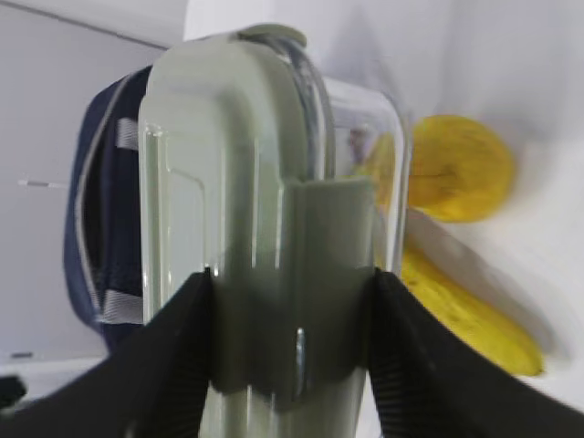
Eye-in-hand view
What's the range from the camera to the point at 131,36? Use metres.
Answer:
1.10 m
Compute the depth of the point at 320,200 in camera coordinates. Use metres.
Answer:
0.09 m
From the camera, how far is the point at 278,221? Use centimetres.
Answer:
9 cm
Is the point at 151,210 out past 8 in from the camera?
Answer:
no
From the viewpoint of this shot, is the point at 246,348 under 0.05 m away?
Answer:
no
